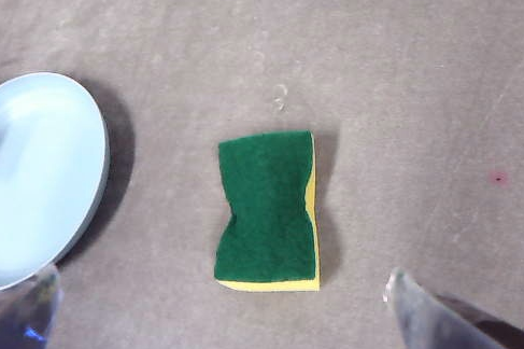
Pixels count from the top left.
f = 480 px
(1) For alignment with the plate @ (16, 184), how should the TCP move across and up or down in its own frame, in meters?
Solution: Shift 0.190 m left and 0.084 m down.
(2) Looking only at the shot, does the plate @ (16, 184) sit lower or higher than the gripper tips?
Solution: The plate @ (16, 184) is higher in the shot.
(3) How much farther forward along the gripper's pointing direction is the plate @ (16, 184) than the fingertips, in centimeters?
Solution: Roughly 29.5 cm.
